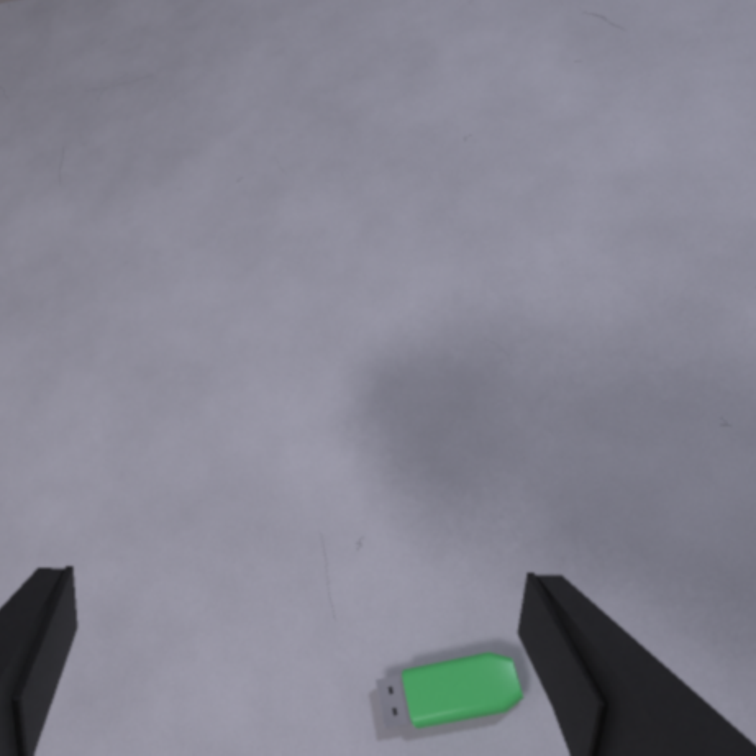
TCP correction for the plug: 0.049 meters to the right / 0.070 meters down
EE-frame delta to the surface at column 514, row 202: 0.099 meters to the right / 0.057 meters up / 0.191 meters forward
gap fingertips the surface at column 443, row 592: 0.110 meters
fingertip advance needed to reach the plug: 0.048 meters
